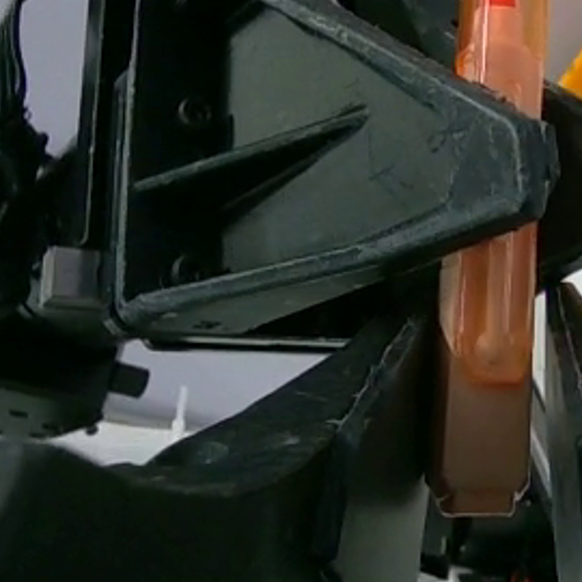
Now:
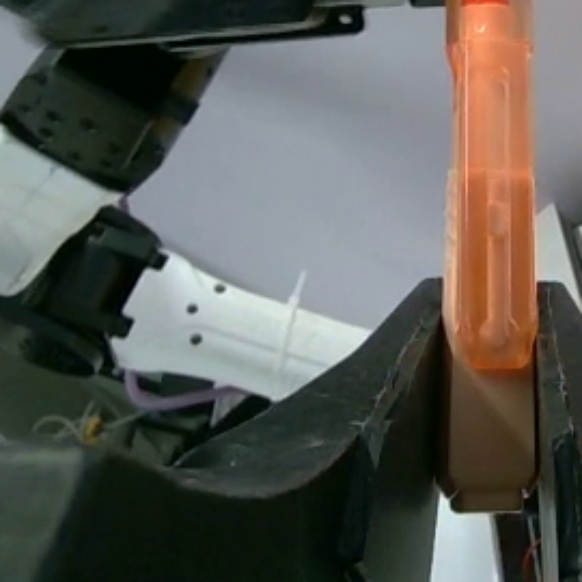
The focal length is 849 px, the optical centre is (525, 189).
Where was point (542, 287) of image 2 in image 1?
on the gripper
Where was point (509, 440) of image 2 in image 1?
moved
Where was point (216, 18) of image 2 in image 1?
moved
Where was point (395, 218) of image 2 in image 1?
hidden
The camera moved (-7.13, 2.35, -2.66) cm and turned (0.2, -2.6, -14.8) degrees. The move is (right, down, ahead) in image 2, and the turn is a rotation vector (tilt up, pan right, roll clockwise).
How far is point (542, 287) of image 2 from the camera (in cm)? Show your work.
Match in image 1: it moves with the camera, so can't triangulate
Depth by eye ~ 13.8 cm
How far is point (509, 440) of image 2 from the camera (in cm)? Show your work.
Match in image 1: it moved, so can't triangulate
Depth by eye ~ 11.3 cm
